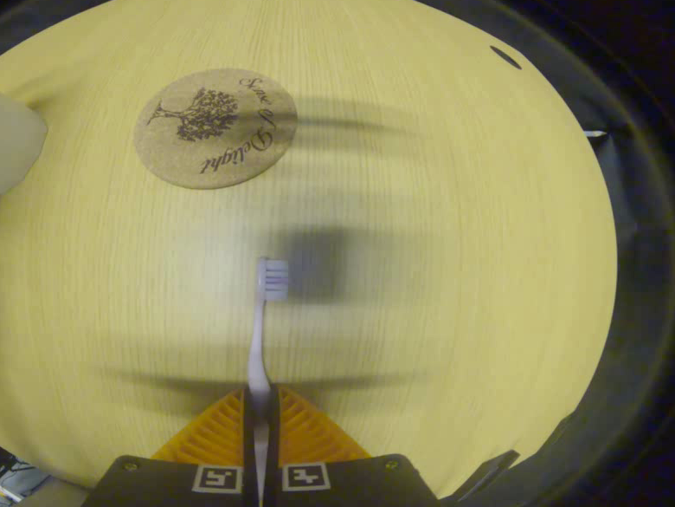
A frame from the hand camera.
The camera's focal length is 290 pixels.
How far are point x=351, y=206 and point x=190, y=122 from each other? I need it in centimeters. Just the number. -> 9.1
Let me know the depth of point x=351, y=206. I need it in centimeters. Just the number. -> 13.4
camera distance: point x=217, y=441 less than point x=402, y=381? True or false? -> true
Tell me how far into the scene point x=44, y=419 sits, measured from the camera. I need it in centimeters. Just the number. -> 7.6
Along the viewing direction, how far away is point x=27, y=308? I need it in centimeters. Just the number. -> 8.4
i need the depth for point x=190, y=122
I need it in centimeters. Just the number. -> 11.4
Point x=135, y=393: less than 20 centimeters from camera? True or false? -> true
